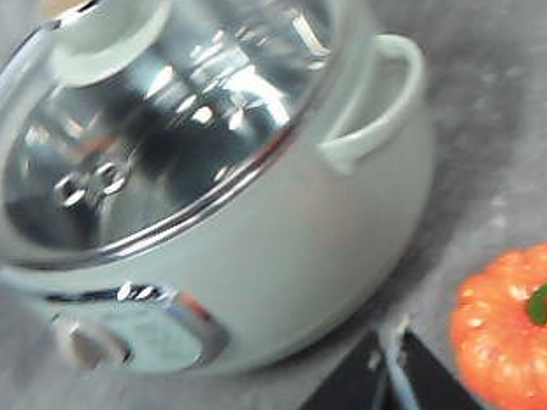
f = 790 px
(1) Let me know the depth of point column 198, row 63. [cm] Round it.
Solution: around 53 cm
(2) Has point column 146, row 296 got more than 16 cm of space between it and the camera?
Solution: yes
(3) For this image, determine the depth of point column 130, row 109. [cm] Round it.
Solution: around 53 cm
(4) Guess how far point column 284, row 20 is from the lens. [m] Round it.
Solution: around 0.49 m
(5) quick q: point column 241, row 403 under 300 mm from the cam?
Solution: no
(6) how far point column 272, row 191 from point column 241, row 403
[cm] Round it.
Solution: around 15 cm
